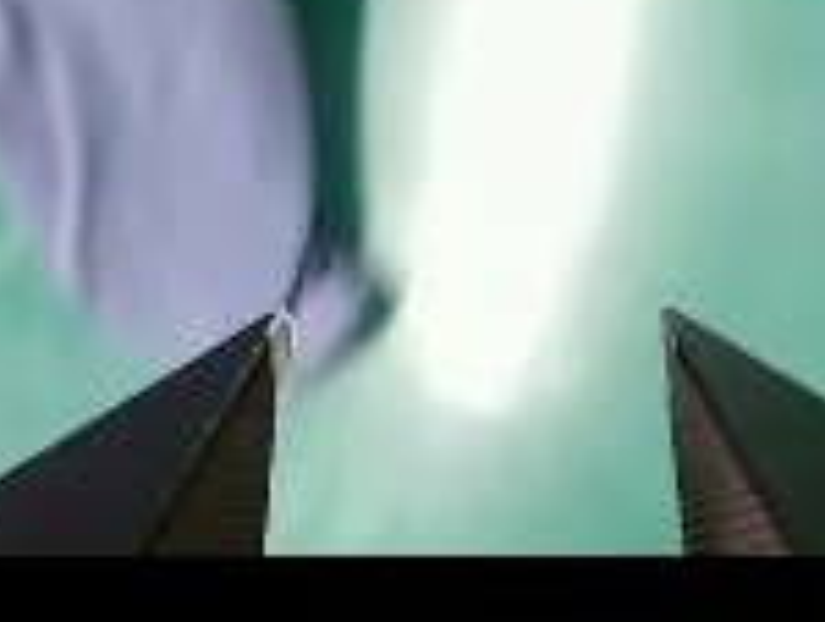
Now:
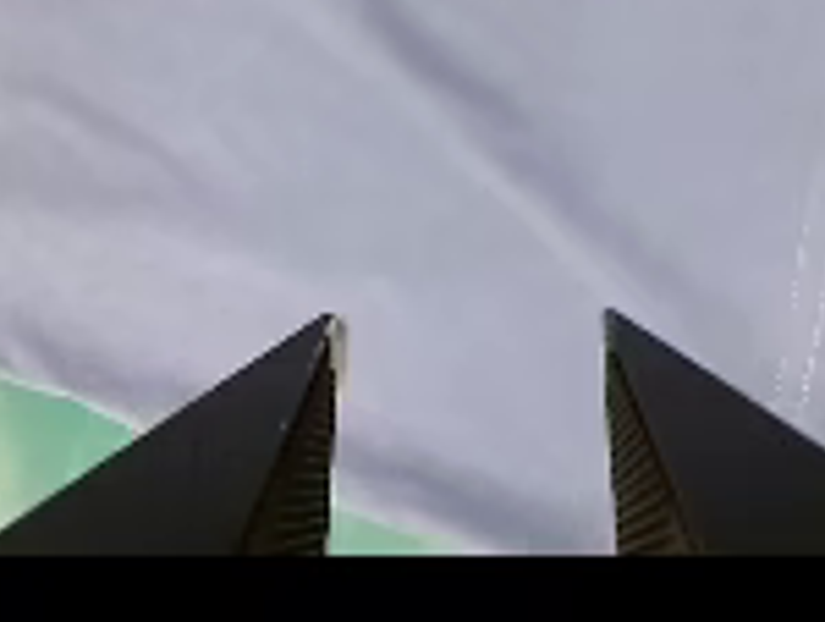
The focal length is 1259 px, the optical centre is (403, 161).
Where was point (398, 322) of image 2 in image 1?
[630, 399]
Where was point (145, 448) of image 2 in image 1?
on the gripper
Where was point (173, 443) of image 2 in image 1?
on the gripper
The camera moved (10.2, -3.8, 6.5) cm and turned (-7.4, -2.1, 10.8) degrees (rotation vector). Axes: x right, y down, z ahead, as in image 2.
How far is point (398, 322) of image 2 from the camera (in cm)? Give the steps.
In image 1: (630, 399)
Lens distortion: small
With the camera's turn undone = (630, 399) rotated by (7.4, 2.1, -10.8) degrees = (700, 185)
Shift in x = 700 - 398 = 302 px
Pixels from centre = 700 - 403 = 297 px
Depth = (focal length · move right - pixels from centre · move ahead) / shift = (1259 · 10.2 - 297 · 6.5) / 302 = (12841.8 - 1930.5) / 302 = 10911.3 / 302 = 36.1 cm
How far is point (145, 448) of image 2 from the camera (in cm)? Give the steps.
In image 1: it moves with the camera, so can't triangulate
Depth by eye ≈ 12.3 cm
